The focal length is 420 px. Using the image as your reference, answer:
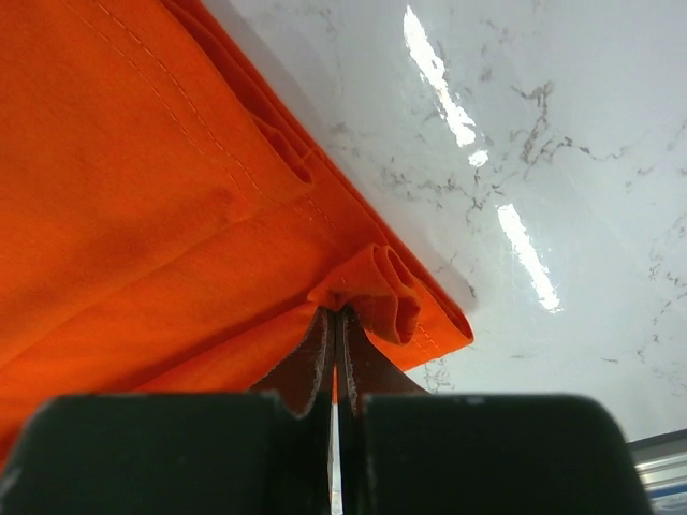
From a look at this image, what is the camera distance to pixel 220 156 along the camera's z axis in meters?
0.119

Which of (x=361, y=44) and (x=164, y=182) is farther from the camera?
(x=164, y=182)

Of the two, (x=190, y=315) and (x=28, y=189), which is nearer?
(x=28, y=189)

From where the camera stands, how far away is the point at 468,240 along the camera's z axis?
0.146m

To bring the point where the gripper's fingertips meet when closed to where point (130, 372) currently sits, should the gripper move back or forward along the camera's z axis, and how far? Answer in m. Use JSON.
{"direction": "forward", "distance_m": 0.038}

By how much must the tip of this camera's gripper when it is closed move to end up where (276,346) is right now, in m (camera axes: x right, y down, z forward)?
(-0.023, 0.013, 0.014)

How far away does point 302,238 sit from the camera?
5.46 inches

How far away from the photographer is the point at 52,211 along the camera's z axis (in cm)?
13.0

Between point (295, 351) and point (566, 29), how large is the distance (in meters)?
0.103

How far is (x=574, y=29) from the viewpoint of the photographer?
0.102m

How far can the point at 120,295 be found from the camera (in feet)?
0.509

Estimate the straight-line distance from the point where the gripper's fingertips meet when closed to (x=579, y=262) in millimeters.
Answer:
93

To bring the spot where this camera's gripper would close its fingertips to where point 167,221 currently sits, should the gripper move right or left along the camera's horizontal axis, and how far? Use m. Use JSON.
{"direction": "left", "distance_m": 0.053}

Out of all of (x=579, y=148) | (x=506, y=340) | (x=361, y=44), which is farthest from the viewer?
(x=506, y=340)

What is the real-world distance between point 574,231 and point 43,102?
6.55 inches

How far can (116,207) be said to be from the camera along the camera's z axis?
12.9 cm

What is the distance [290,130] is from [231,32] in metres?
0.027

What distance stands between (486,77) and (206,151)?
7.9 cm

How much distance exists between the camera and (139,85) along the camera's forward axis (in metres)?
0.107

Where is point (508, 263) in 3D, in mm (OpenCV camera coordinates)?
(61, 2, 154)

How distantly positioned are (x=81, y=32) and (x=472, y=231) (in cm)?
12.4

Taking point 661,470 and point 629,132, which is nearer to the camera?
point 629,132

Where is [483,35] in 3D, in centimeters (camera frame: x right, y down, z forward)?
(3.5, -5.5, 10.3)

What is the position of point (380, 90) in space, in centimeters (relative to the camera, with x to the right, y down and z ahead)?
(1.0, -4.5, 11.1)

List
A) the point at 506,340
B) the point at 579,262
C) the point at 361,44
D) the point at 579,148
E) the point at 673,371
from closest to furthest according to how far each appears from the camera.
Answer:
the point at 361,44
the point at 579,148
the point at 579,262
the point at 506,340
the point at 673,371

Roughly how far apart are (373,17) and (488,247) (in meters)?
0.085

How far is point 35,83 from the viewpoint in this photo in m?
0.106
